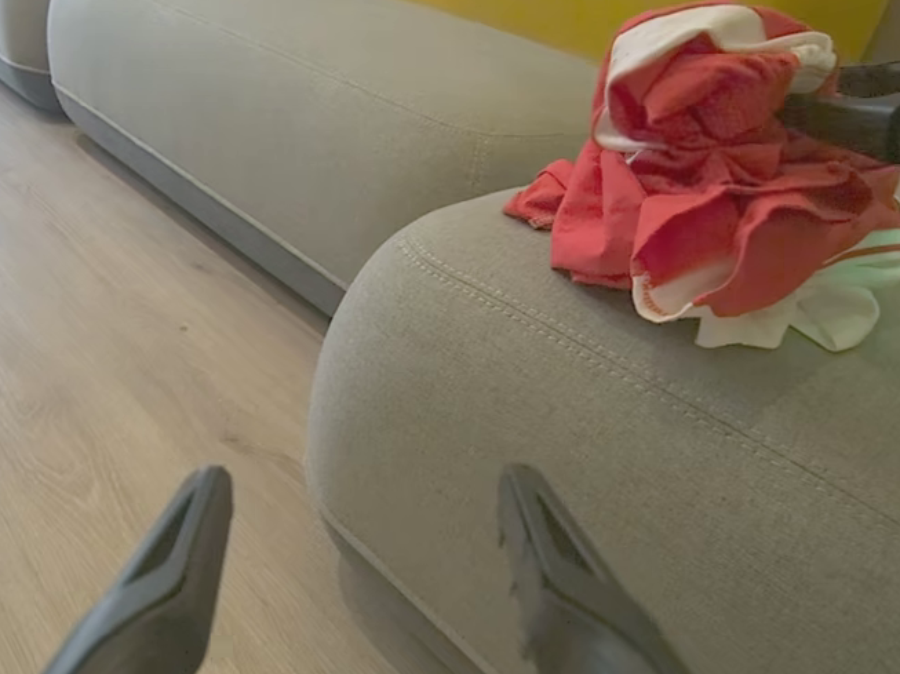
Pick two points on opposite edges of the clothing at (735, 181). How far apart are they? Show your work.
Actual span ≈ 14.0 cm
Edge pixels: (659, 321), (816, 33)
Span in the image = √((816 - 659)² + (321 - 33)²) = 328 px
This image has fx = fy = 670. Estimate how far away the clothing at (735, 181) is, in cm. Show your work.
Distance from the camera = focal length × actual span / span in the image = 670 × 14.0 / 328 = 28.6 cm
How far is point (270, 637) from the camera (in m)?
0.57
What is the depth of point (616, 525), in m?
0.34
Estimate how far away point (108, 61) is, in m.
1.16
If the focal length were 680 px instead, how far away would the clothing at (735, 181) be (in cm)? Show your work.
Distance from the camera = focal length × actual span / span in the image = 680 × 14.0 / 328 = 29.0 cm
